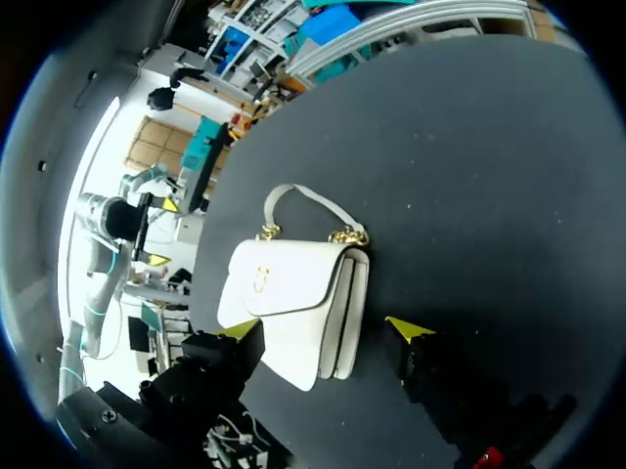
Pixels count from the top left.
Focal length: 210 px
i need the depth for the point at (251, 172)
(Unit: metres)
0.457 m
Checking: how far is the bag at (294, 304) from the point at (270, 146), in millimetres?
394 mm
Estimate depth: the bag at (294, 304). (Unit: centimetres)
16.7 cm
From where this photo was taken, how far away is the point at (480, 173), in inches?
5.3 in
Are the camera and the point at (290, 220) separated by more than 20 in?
no
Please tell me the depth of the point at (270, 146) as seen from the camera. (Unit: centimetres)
43.1 cm
